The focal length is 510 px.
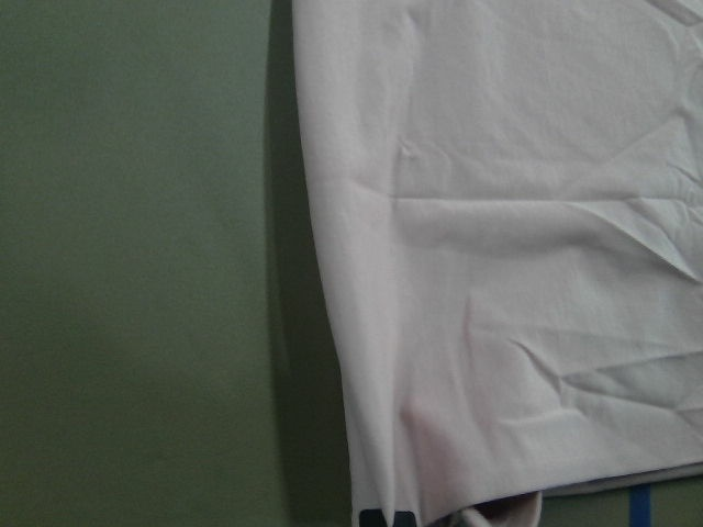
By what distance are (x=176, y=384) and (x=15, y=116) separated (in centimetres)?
9.9

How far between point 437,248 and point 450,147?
0.041 meters

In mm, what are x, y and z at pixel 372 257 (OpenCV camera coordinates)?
(7, -3, 178)

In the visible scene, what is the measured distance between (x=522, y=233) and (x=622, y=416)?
8.5cm

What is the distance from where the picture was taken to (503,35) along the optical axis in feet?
0.696

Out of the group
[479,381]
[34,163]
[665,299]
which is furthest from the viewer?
[665,299]

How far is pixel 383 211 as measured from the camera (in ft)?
0.615

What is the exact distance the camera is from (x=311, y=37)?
0.612 ft

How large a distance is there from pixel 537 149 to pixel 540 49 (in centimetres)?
4.5

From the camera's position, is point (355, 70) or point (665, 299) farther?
point (665, 299)

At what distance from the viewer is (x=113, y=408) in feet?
0.523

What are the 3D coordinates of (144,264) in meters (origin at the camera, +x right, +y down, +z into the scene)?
(-0.068, -0.001, 0.166)

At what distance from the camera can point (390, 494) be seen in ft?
0.481

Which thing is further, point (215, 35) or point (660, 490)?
point (660, 490)

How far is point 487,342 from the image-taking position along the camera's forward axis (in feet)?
0.634

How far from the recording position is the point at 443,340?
18.9cm

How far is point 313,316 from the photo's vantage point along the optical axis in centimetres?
17.9

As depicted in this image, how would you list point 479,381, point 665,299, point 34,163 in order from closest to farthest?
point 34,163 < point 479,381 < point 665,299

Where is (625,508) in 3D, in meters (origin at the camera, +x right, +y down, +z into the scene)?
(0.110, 0.097, 0.204)

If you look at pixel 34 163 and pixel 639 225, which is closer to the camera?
pixel 34 163

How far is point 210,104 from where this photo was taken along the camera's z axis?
0.178 metres

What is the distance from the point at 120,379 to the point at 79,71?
101mm

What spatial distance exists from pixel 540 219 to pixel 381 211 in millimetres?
68
